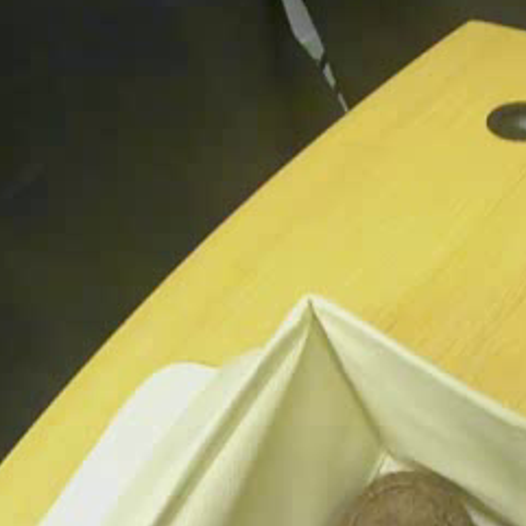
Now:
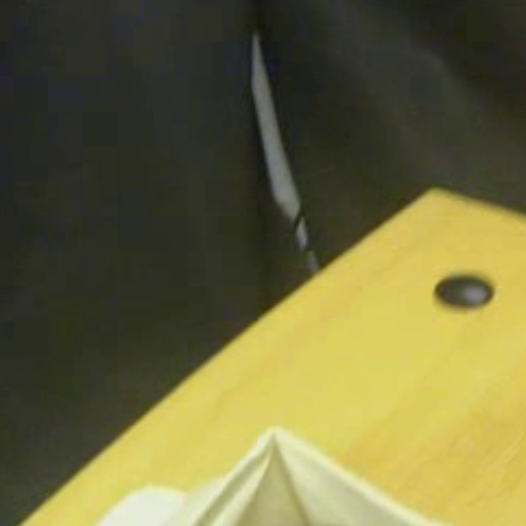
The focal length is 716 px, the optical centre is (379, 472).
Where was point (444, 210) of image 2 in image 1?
[488, 39]
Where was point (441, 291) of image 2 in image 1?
[494, 122]
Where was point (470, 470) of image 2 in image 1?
out of view
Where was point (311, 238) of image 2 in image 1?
[339, 79]
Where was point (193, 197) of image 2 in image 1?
[201, 46]
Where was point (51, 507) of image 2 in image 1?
[67, 400]
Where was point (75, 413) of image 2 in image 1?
[97, 288]
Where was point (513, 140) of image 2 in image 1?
out of view
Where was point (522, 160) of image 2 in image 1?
out of view
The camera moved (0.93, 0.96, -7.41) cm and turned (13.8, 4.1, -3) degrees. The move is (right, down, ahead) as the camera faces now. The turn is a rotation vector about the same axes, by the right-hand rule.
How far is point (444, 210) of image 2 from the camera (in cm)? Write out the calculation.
Match in image 1: (488, 39)
Lens distortion: too large to triangulate
Depth by eye ≈ 75.1 cm
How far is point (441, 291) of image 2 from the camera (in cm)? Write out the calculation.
Match in image 1: (494, 122)
Lens distortion: too large to triangulate
Depth by eye ≈ 65.5 cm
